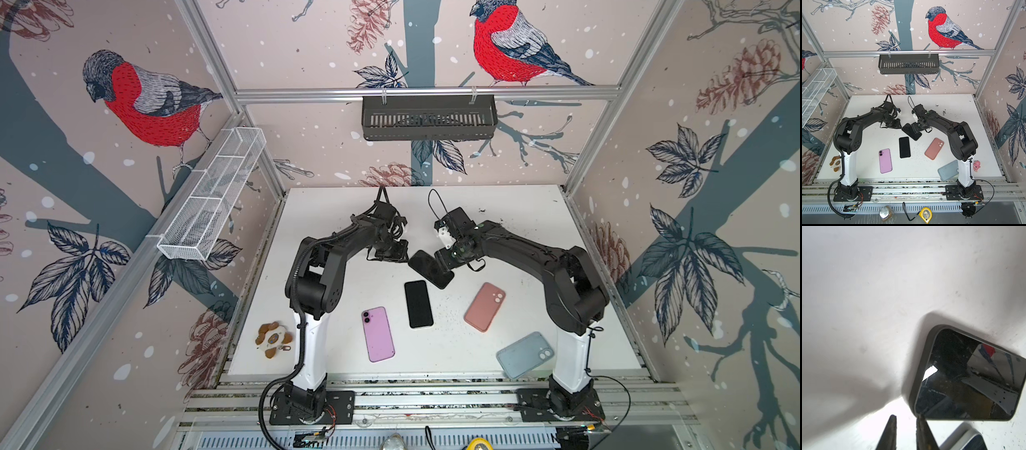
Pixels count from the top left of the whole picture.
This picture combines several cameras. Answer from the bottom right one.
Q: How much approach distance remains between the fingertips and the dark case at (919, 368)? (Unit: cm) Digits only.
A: 2.8
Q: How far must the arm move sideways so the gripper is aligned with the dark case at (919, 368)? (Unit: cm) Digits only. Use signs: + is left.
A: -1.2
